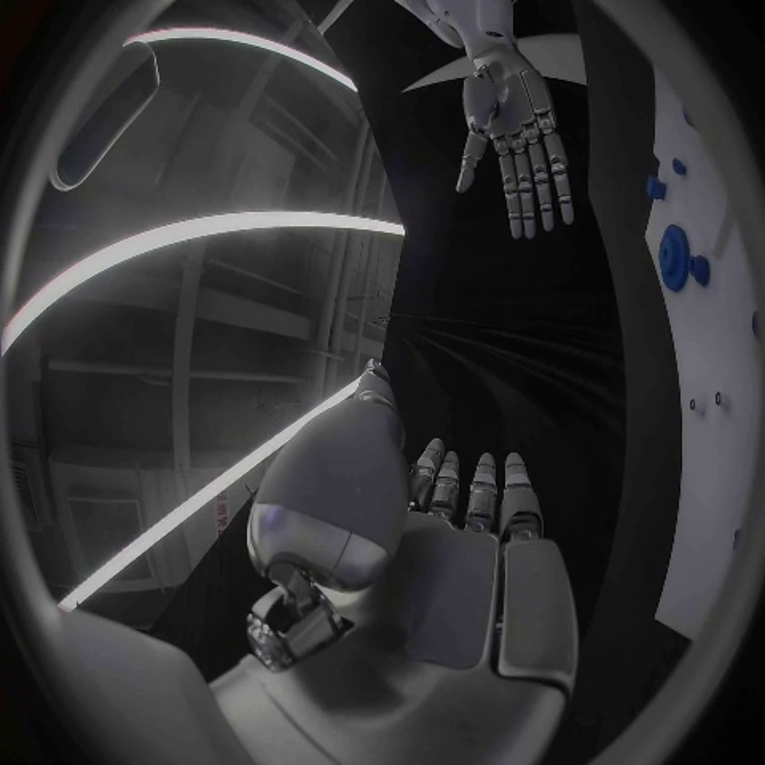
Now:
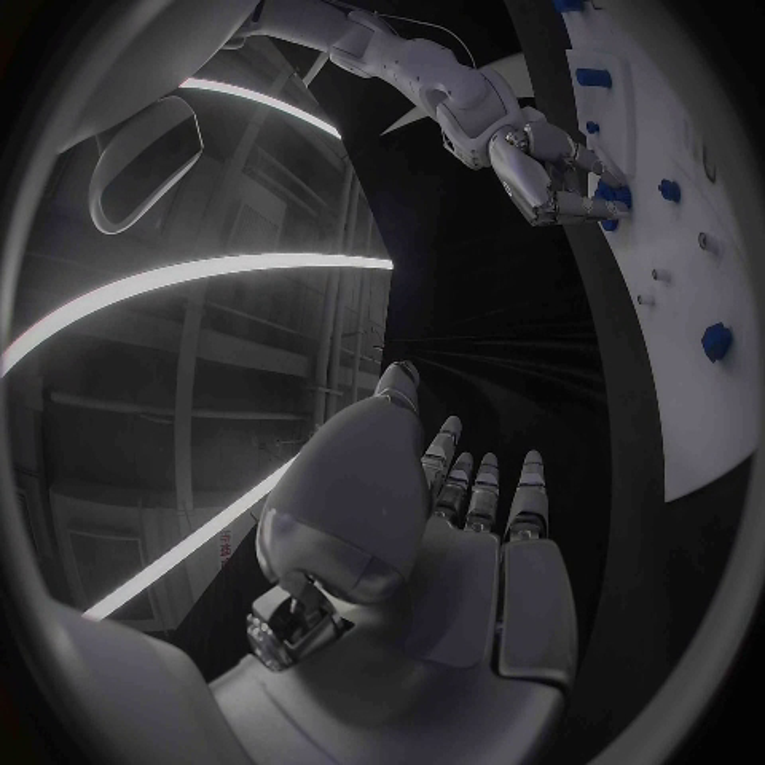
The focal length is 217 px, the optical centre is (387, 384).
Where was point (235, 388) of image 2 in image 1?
[234, 348]
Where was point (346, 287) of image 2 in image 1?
[354, 249]
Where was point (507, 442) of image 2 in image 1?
[509, 445]
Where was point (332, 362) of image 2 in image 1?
[335, 326]
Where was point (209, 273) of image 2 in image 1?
[208, 232]
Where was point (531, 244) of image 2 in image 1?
[555, 235]
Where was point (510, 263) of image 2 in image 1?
[531, 251]
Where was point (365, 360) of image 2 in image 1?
[370, 326]
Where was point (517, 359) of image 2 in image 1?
[528, 357]
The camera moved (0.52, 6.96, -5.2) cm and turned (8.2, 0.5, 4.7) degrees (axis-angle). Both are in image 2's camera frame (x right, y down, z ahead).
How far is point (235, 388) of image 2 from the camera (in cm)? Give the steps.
In image 1: (234, 348)
Lens distortion: too large to triangulate
Depth by eye ≈ 184.5 cm
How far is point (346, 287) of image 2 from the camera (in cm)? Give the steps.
In image 1: (354, 249)
Lens distortion: too large to triangulate
Depth by eye ≈ 231.8 cm
